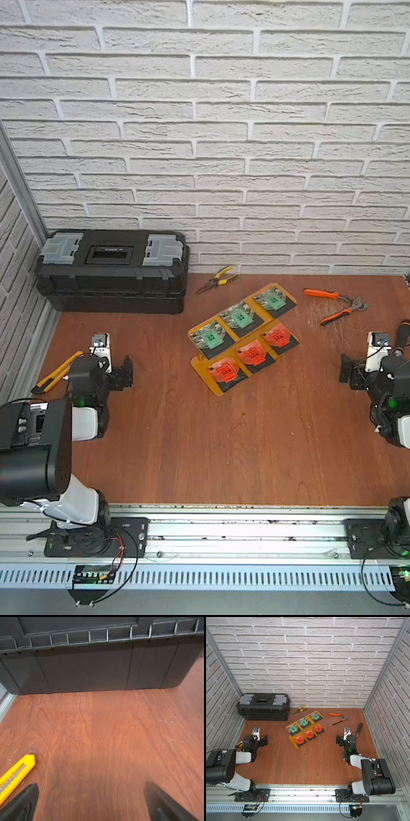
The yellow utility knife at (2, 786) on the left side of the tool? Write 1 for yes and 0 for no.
1
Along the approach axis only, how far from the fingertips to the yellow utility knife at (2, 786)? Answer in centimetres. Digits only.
4.1
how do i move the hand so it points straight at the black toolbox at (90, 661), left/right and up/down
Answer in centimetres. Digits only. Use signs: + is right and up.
(-0.3, 8.6)
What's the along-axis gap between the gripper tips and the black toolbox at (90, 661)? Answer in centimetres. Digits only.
16.8
